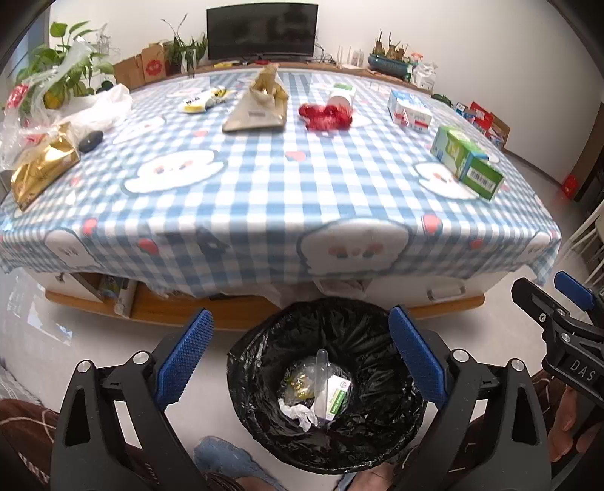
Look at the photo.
Query: In the actual world, the desk seen at (x=264, y=196) is how far from the black-lined bin seen at (x=381, y=412)? Reply in plain English.
Result: It's about 402 millimetres.
Query: Between the black-lined bin seen at (x=381, y=412) and the desk seen at (x=264, y=196), which is further from where the shot was taken? Reply in plain English.
Result: Looks like the black-lined bin.
Query: Work out how far the point at (x=362, y=327) is from the camera's viewpoint. Reply in plain English.
Result: Approximately 387 millimetres.
Query: Need to know the nearer one: the point at (x=215, y=62) or the point at (x=365, y=443). Reply in plain English.
Result: The point at (x=365, y=443) is in front.
